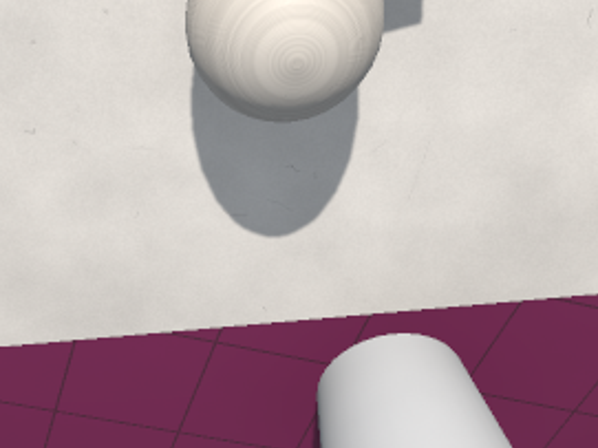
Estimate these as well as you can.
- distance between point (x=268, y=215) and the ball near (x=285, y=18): 8.4 cm
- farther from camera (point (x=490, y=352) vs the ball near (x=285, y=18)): point (x=490, y=352)
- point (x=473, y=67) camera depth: 23.0 cm
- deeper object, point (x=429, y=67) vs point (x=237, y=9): point (x=429, y=67)
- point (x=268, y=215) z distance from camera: 24.6 cm
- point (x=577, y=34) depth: 23.0 cm
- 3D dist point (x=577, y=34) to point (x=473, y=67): 2.5 cm
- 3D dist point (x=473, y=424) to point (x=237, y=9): 13.7 cm
